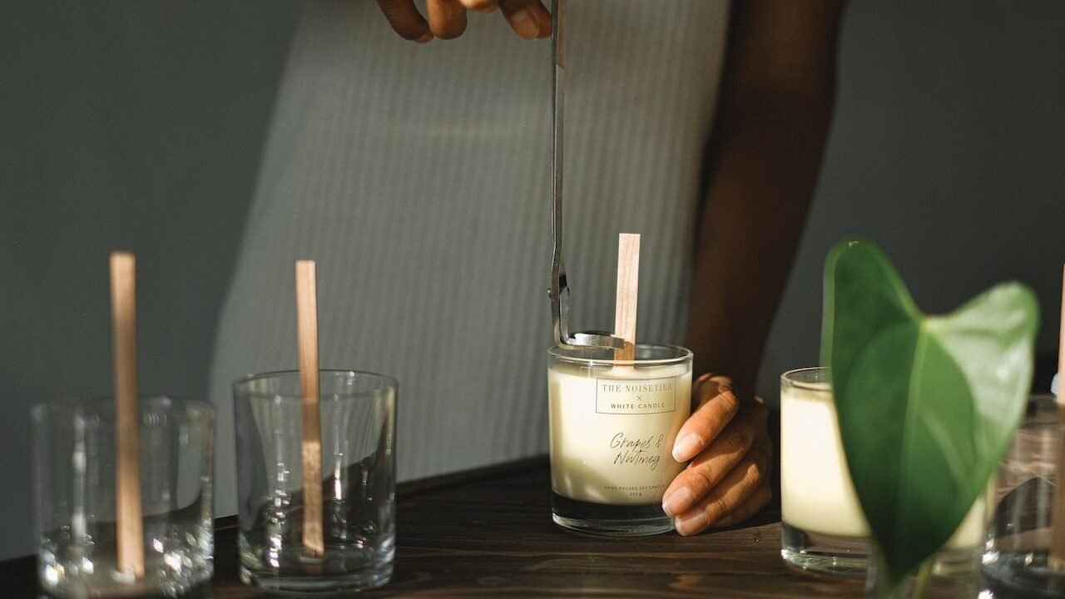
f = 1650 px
**Question:** Work out how long the glass candle jar @ (616, 435) is. In meters, please.
**Answer:** about 0.102 m

**Question:** For real, which is bigger: the clear drinking glass @ (339, 484) or the wooden wick @ (126, 415)?
**Answer:** the wooden wick

**Question:** Tell me the width of the clear drinking glass @ (339, 484) in the real world. In meters, please.
**Answer:** about 0.073 m

**Question:** Does the wooden wick @ (126, 415) have a width larger than 0.02 m?
**Answer:** nope

